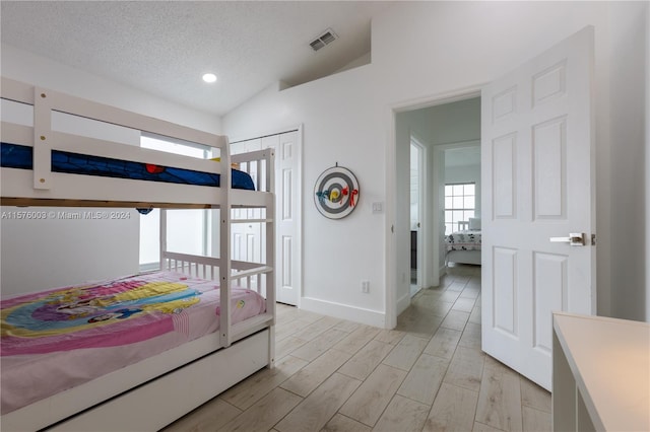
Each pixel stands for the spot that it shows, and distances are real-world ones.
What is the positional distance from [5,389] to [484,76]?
10.0 ft

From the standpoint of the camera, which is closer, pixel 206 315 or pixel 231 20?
pixel 206 315

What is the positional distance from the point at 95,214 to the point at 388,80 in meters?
3.16

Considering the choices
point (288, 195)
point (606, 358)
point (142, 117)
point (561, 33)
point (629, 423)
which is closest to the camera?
point (629, 423)

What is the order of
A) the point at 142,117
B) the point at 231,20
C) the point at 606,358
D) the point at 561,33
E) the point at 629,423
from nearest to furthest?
the point at 629,423
the point at 606,358
the point at 142,117
the point at 561,33
the point at 231,20

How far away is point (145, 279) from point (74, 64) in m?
2.22

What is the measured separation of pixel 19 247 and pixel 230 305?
7.22 feet

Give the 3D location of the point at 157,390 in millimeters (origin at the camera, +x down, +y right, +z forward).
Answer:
(830, -791, 1282)

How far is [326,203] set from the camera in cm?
289

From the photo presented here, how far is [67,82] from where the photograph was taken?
257 centimetres

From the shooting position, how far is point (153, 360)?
4.18 ft

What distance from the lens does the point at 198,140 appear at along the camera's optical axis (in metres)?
1.45

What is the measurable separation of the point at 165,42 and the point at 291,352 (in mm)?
2962

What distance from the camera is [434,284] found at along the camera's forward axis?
3990 mm

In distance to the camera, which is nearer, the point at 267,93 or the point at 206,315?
the point at 206,315

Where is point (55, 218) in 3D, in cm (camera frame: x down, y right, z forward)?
(2, -247, 248)

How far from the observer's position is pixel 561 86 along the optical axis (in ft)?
5.11

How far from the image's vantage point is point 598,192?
5.41 ft

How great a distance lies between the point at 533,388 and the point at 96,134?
4.12 metres

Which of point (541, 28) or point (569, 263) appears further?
point (541, 28)

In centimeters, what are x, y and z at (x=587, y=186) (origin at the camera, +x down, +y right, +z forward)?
(-16, 138, 142)

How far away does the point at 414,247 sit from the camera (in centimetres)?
491

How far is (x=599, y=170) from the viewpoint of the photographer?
1.65m
